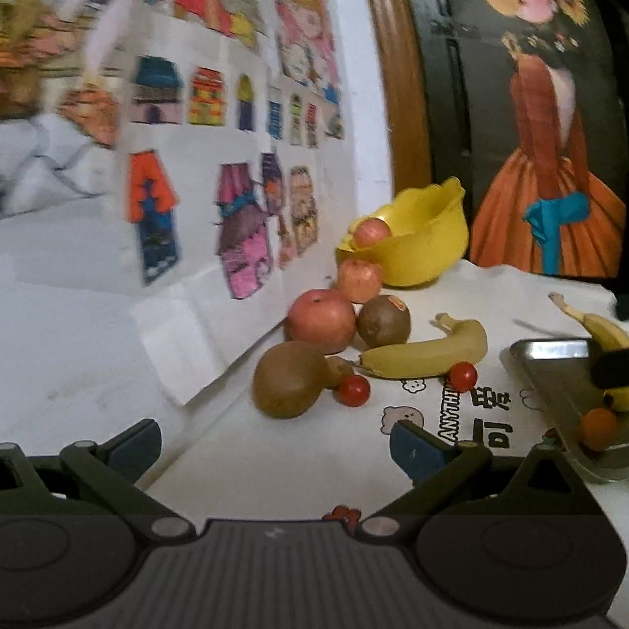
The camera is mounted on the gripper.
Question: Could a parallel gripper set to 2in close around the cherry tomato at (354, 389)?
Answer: yes

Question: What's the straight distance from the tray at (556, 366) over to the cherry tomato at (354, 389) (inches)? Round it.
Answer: 9in

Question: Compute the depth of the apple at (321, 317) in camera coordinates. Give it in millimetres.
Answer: 331mm

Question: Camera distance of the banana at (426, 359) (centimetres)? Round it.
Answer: 29cm

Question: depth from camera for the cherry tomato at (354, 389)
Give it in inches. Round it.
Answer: 11in

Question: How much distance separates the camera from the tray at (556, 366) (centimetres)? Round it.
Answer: 28cm

